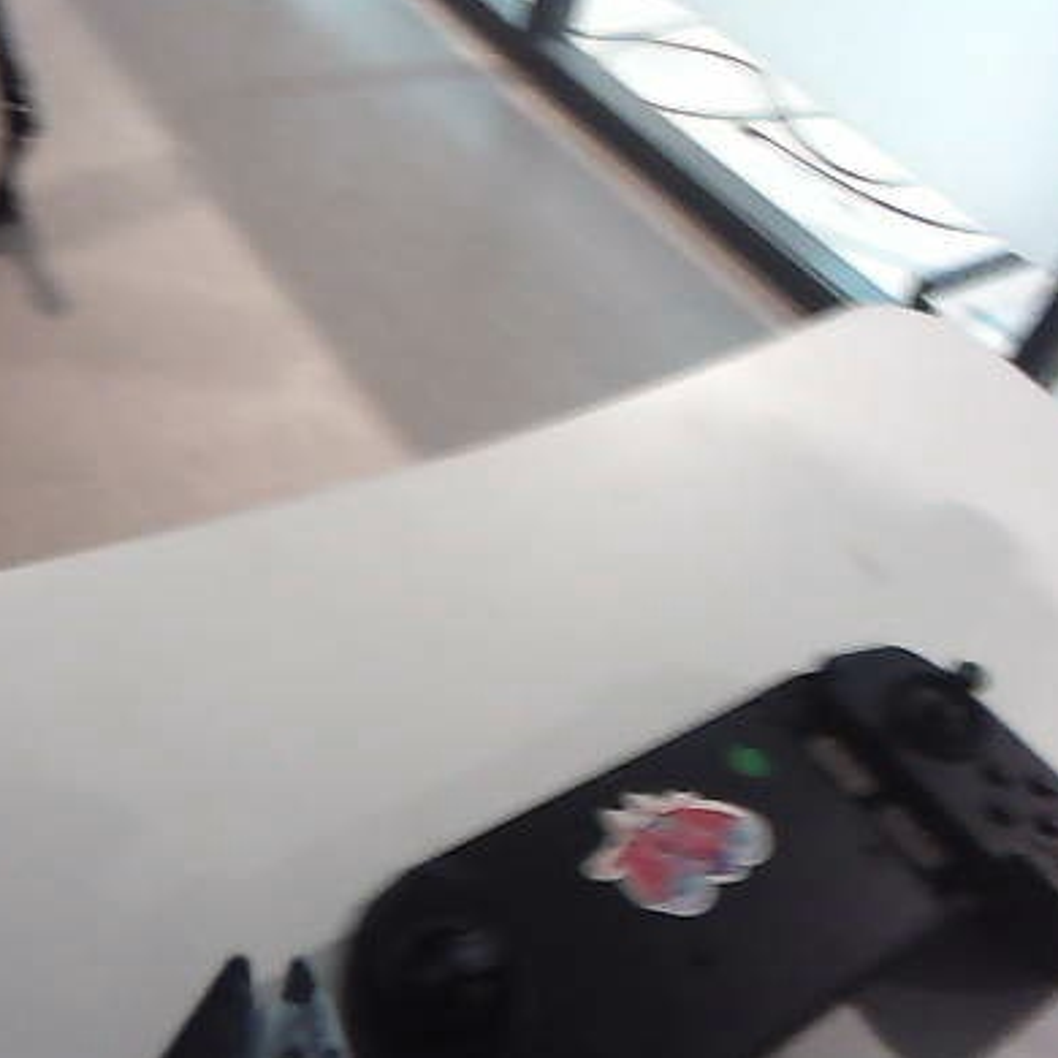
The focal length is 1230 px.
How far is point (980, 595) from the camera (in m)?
0.460
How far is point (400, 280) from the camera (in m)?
1.748
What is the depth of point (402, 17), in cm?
236.9
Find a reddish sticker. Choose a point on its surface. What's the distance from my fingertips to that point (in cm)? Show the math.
Where the fingertips would meet: pixel (261, 1007), depth ≈ 9.5 cm
Reddish sticker: pixel (676, 847), depth ≈ 33.1 cm
Forward = object depth - fingertip depth = 33.1 - 9.5 = 23.6 cm
Right of the fingertips ≈ 8.8 cm
Down from the fingertips ≈ 5.2 cm
Distance = sqrt(forward^2 + right^2 + down^2) = sqrt(23.6^2 + 8.8^2 + 5.2^2) = 25.7 cm
